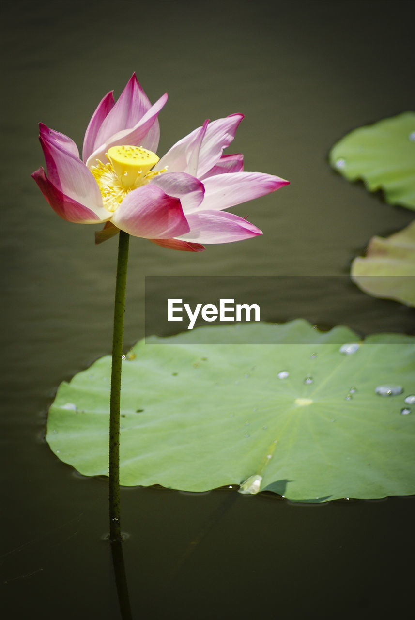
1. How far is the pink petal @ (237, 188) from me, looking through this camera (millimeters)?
Roughly 732 mm from the viewpoint.
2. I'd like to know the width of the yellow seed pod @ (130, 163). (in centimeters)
The yellow seed pod @ (130, 163): about 3.2 cm.
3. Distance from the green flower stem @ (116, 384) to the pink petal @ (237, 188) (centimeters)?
Roughly 18.4 cm in a straight line.
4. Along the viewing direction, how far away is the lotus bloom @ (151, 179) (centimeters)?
Maybe 72.1 cm.
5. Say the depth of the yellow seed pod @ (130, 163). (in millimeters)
Looks like 723 mm.
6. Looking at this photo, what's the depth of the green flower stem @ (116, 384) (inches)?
Its depth is about 29.1 in.
